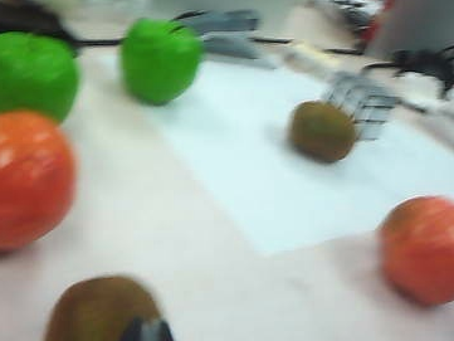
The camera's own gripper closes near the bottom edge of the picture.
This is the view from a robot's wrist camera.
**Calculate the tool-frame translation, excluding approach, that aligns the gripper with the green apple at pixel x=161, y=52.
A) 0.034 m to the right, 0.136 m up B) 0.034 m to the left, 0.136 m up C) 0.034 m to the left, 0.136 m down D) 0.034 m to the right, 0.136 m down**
C) 0.034 m to the left, 0.136 m down

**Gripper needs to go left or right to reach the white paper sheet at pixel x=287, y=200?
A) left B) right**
B) right

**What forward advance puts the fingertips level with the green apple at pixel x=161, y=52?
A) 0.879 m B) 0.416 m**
B) 0.416 m

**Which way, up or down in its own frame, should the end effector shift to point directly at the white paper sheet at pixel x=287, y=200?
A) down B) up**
A) down

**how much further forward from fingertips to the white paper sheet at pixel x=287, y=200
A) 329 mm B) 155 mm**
A) 329 mm

